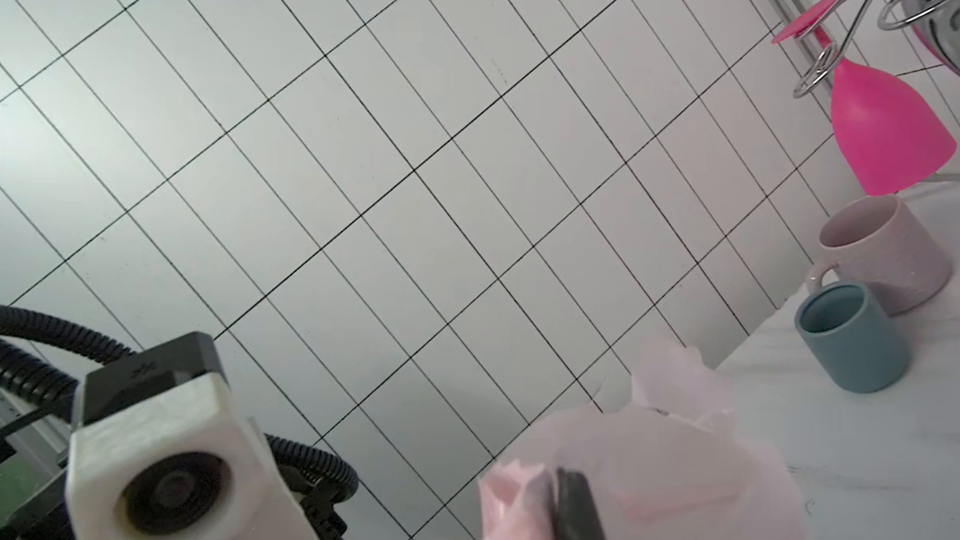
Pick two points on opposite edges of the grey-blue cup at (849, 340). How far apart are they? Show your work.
True size: about 7.2 cm
Edge pixels: (819, 362), (886, 314)
Size in the image = sqrt((886 - 819)^2 + (362 - 314)^2) = 82 px
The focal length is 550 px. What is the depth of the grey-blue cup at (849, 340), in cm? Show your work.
Depth = focal length * true size / size in the image = 550 * 7.2 / 82 = 48.3 cm
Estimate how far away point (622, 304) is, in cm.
73.0
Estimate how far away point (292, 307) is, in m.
0.64
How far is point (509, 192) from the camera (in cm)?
69.7
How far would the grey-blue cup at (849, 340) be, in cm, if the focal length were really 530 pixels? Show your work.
Depth = focal length * true size / size in the image = 530 * 7.2 / 82 = 46.5 cm
